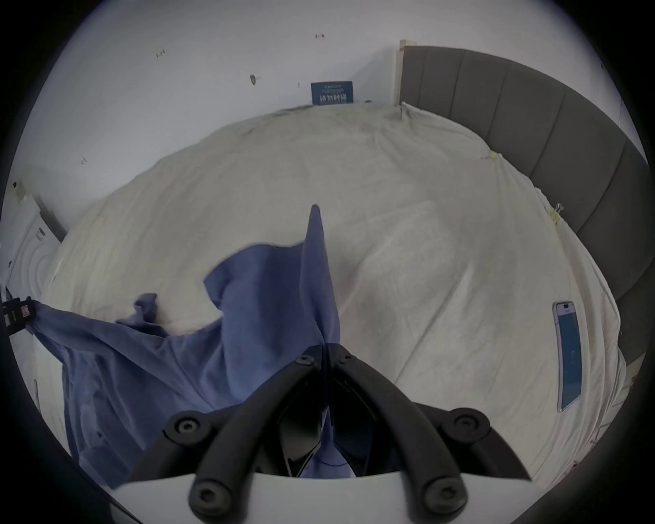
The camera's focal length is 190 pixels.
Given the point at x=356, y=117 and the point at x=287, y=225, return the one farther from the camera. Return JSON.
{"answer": "point at x=356, y=117"}
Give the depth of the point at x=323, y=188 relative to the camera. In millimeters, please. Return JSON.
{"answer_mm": 255}
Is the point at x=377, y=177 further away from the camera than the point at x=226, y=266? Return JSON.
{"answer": true}
